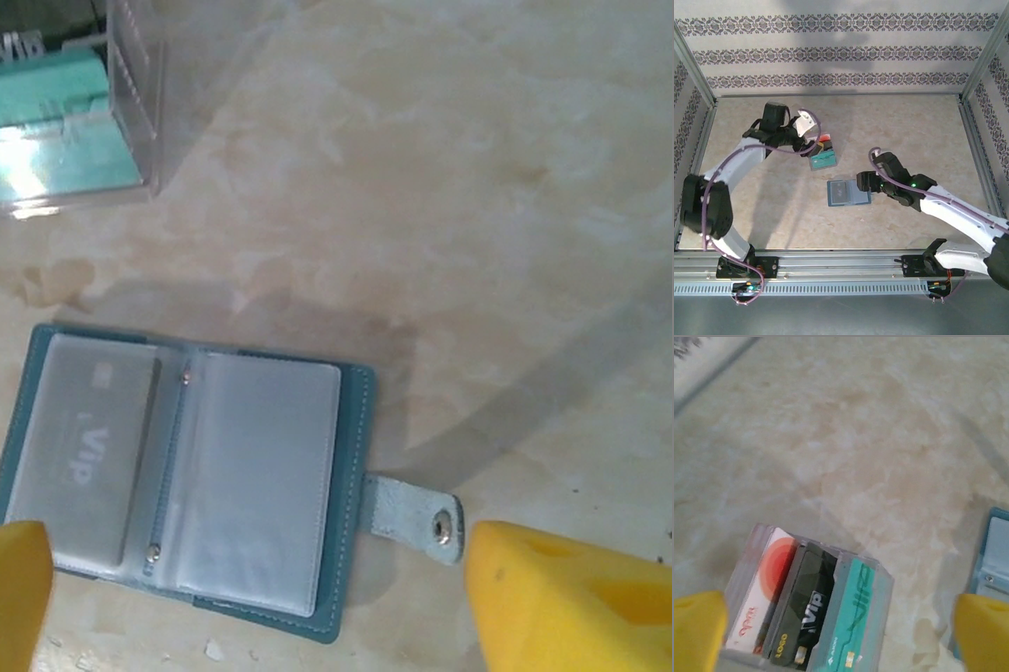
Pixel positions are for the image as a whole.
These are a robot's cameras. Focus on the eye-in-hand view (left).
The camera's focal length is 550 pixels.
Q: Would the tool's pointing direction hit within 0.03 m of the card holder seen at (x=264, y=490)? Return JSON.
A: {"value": false}
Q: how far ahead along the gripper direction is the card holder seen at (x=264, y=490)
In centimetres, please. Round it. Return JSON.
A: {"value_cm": 10}
